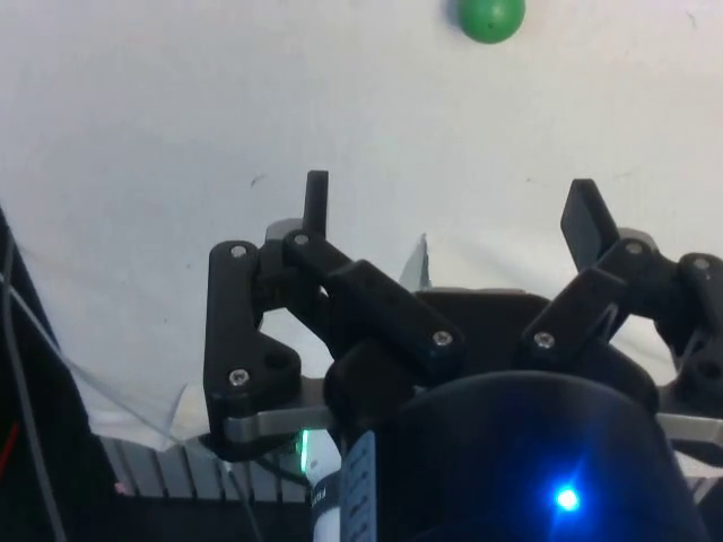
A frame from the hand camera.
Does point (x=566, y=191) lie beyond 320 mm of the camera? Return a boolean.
True
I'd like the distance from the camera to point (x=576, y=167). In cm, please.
Approximately 55.8 cm.
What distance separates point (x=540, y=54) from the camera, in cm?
Approximately 49.1 cm.
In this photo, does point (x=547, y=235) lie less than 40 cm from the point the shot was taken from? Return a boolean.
False
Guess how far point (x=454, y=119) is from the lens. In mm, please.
Approximately 530 mm.
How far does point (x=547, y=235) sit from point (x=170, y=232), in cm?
Approximately 33.8 cm.
